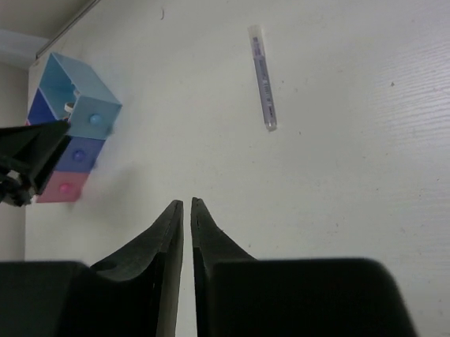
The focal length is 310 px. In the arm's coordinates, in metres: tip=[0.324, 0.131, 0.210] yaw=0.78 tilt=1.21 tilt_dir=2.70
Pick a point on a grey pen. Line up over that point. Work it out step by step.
Grey pen: pixel (254, 31)
Spot straight below the gripper: (328, 213)
Offset right in the image: about -0.058 m
Offset up in the image: about 0.202 m
Image right, in the arm's axes = (cos(yaw), sin(yaw)) = (cos(0.78), sin(0.78)) = (0.711, 0.703)
Image up, in the arm's axes = (-sin(yaw), cos(yaw)) = (-0.703, 0.711)
Move = offset right * image right + offset up * image up = -0.058 * (0.711, 0.703) + 0.202 * (-0.703, 0.711) = (-0.183, 0.103) m
Target = tip + move = (0.324, 0.131) + (-0.183, 0.103) = (0.141, 0.234) m
Length of the move = sqrt((-0.183)^2 + 0.103^2) = 0.210 m
Lined up before the move (within 0.02 m)? 0.210 >= 0.02, so no
